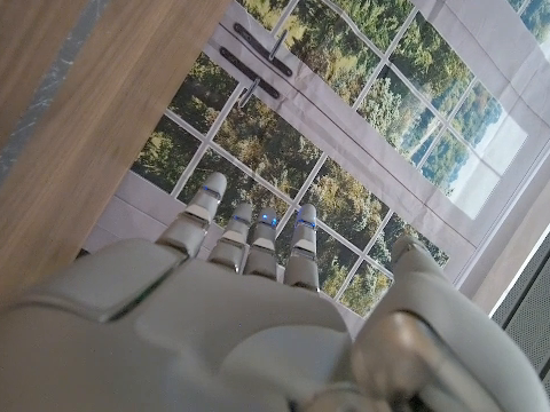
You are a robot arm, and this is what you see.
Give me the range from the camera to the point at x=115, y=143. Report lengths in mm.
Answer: 375 millimetres
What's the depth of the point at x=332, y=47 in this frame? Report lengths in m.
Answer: 0.49 metres
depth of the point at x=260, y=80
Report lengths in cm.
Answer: 48 centimetres
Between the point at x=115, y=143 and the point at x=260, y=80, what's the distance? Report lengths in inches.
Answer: 10 inches
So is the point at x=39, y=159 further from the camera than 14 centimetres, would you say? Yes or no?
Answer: yes
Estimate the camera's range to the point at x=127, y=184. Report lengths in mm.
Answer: 482 millimetres
